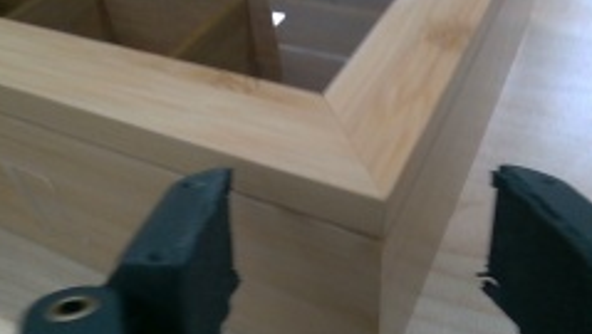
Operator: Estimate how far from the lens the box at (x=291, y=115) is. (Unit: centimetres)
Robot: 10.4 cm
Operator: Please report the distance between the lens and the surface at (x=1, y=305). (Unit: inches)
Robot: 7.6 in
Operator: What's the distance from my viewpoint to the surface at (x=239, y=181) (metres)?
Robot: 0.099 m
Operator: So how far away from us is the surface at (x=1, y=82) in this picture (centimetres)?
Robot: 12.7 cm
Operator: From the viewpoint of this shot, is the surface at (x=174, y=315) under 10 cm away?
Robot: Yes
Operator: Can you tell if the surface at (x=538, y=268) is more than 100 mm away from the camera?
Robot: No
